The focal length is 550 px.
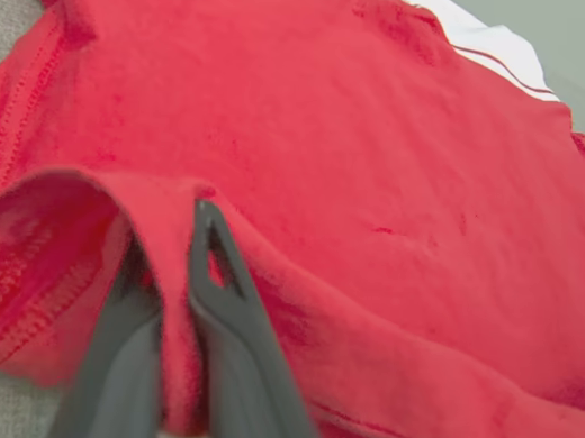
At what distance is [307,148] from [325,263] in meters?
0.052

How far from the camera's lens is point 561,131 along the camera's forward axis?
0.426 meters

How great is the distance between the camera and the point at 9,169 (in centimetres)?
14.0

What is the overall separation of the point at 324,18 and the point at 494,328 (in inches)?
6.72

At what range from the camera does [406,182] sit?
26.9 cm

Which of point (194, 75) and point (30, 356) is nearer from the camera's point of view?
point (30, 356)

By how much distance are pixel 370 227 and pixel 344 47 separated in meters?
0.109

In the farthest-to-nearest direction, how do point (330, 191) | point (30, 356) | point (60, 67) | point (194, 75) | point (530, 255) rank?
point (530, 255), point (330, 191), point (194, 75), point (60, 67), point (30, 356)

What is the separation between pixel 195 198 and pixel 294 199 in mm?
116

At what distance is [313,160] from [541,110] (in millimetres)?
253

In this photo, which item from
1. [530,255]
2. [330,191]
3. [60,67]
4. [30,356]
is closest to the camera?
[30,356]

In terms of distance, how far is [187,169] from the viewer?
0.182 m

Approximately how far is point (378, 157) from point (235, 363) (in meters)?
0.201

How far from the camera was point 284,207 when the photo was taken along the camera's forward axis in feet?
0.683

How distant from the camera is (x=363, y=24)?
0.327m

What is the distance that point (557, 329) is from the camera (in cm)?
29.2

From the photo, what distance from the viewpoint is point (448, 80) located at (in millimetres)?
355

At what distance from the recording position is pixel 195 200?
0.323ft

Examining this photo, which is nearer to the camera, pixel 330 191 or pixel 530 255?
pixel 330 191

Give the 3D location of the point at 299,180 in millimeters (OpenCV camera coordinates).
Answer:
(2, -15, 221)

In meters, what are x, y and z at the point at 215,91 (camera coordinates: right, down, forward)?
(-0.030, -0.050, 0.211)

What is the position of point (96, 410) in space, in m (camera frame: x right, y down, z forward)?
(-0.022, 0.022, 0.061)

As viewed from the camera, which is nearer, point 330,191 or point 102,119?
point 102,119
